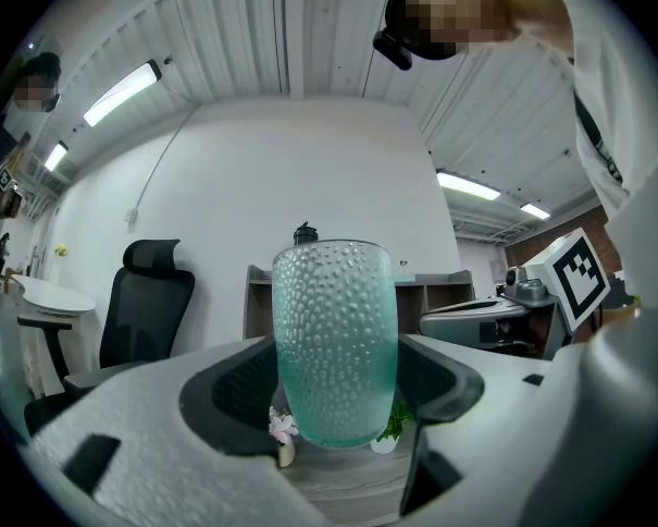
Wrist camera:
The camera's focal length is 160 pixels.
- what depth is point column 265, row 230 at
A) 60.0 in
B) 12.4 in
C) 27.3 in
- C)
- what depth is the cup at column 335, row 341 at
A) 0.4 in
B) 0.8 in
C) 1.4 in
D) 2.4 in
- D)
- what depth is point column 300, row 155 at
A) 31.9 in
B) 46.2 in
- A)
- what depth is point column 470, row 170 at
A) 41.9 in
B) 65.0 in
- B)
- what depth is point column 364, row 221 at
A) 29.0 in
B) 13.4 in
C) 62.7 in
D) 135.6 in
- A)
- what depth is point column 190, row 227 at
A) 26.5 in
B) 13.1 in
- A)
